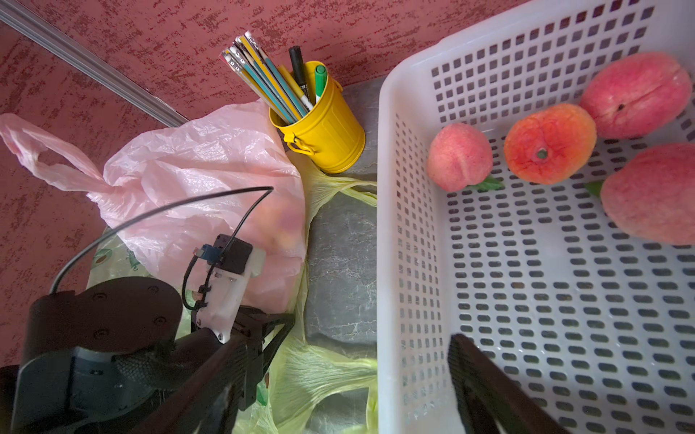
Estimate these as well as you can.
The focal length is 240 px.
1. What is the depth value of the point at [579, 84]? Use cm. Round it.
~24 cm
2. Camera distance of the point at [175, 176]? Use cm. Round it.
~33 cm
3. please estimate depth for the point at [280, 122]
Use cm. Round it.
~33 cm
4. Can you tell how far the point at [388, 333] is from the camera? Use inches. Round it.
~7 in
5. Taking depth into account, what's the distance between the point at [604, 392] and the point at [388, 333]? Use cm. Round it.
~17 cm
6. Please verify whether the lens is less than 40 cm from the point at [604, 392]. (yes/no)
Yes
